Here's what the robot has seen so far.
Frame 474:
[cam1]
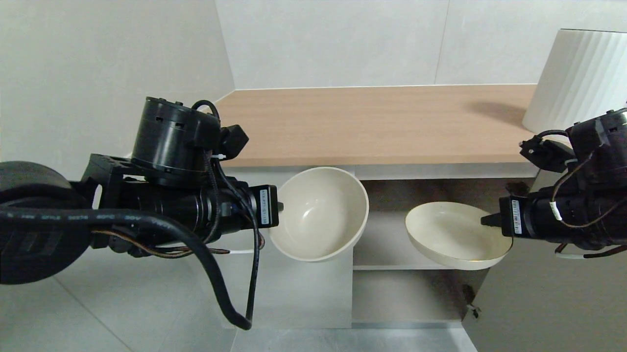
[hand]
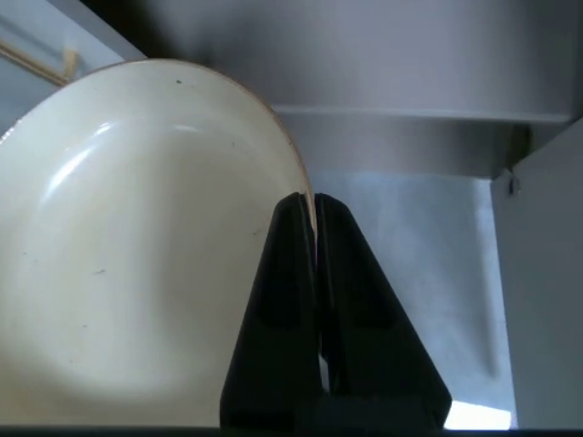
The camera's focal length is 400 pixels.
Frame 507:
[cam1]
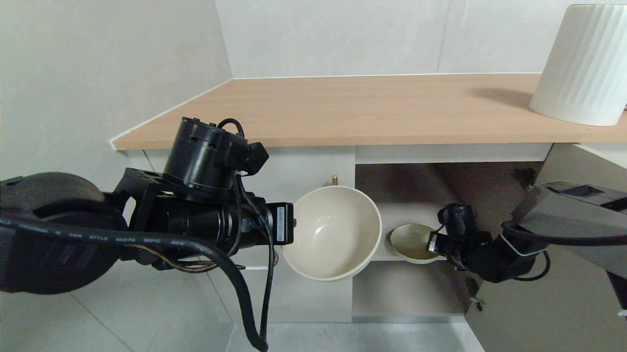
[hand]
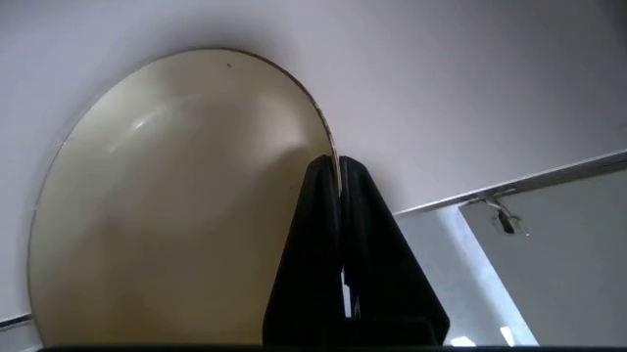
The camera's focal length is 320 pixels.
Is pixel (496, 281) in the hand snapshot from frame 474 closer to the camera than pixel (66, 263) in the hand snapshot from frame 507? no
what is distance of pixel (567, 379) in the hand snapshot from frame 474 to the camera about 17.6 inches
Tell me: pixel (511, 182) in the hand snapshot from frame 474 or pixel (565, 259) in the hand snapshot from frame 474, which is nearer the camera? pixel (565, 259) in the hand snapshot from frame 474
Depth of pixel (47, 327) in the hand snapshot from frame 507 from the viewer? about 5.5 inches
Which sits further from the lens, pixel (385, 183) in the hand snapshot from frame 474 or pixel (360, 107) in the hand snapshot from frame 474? pixel (385, 183) in the hand snapshot from frame 474
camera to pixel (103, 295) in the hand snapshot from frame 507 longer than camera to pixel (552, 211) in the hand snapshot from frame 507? no
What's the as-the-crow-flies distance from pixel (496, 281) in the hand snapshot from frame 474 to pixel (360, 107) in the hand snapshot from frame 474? about 20.3 inches
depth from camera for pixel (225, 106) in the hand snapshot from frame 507 about 6.6 inches
